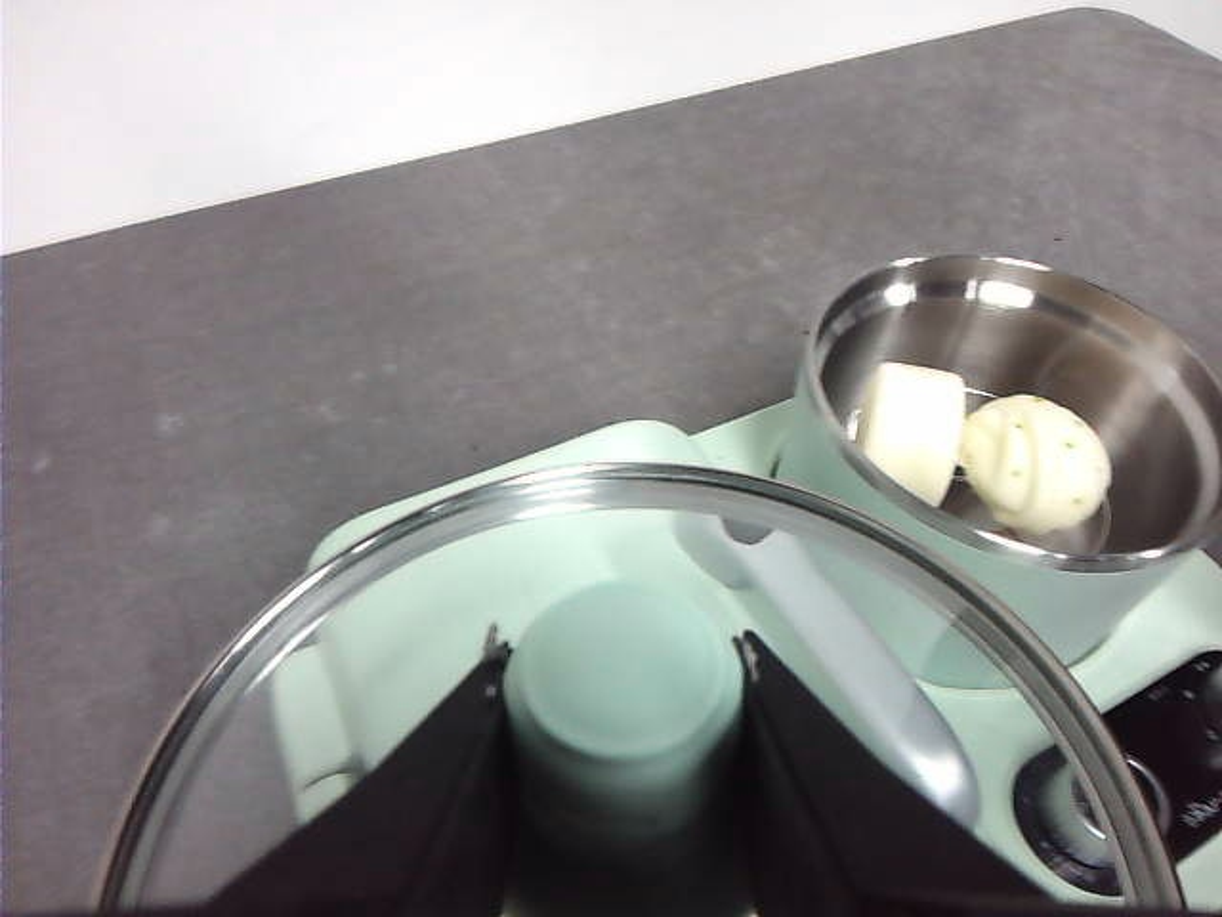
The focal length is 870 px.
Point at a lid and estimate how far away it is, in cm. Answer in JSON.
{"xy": [638, 663], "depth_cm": 10.6}
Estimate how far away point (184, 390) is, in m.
0.493
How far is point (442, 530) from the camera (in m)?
0.174
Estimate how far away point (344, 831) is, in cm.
7.6
